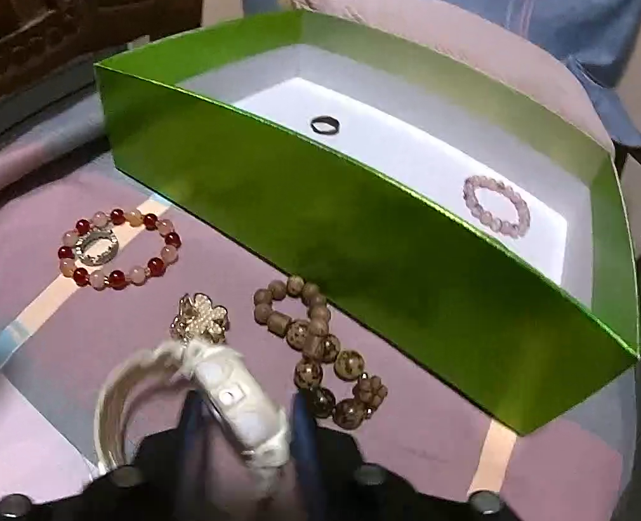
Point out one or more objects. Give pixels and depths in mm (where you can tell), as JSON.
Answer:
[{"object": "green box", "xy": [318, 221], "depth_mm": 149}, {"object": "pink bead bracelet", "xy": [497, 205]}, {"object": "black ring", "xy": [323, 124]}, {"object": "brown bead bracelet", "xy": [318, 355]}, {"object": "white watch", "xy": [240, 402], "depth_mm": 101}]

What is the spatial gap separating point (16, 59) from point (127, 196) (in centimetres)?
11.7

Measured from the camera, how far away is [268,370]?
149 millimetres

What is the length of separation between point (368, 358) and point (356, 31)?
0.848ft

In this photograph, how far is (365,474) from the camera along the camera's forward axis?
0.078 meters

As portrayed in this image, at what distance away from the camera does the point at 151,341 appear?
5.79 inches

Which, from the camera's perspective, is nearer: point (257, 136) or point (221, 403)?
point (221, 403)

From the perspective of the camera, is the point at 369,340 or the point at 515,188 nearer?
the point at 369,340

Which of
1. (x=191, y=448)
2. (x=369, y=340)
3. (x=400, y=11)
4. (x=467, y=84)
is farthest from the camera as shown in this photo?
(x=400, y=11)

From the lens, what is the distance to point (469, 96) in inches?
10.43

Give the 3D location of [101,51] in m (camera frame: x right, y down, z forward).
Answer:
(-0.140, -0.149, 0.209)

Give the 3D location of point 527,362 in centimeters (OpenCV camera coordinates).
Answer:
(7.7, 3.4, 12.6)

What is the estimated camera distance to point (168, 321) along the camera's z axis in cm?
15.5

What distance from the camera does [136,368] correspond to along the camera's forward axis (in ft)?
0.400

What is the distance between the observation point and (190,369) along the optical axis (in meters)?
0.109

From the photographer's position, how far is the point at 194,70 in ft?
0.759

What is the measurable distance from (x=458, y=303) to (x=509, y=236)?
0.435 ft
